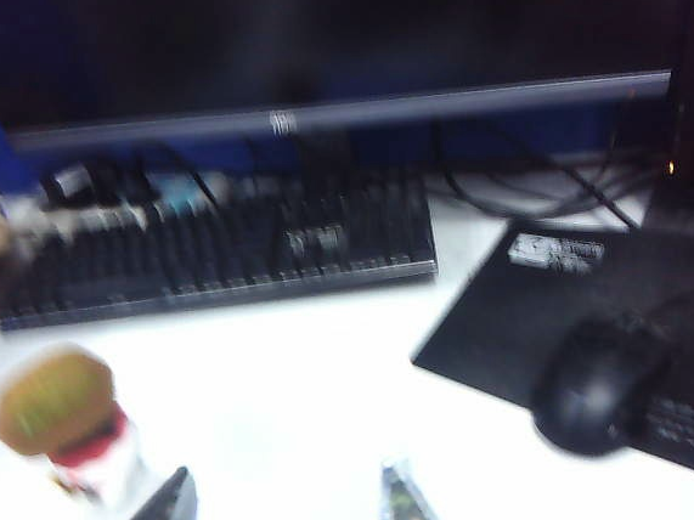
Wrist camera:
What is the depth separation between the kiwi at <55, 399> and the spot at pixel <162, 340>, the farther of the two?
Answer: About 17.5 centimeters
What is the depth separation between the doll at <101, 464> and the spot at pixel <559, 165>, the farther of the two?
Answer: About 24.4 centimeters
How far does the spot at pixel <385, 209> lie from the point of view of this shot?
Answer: About 52.0 centimeters
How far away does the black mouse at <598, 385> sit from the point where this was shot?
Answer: About 34.0 centimeters
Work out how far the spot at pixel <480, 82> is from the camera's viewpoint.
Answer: About 44.1 centimeters
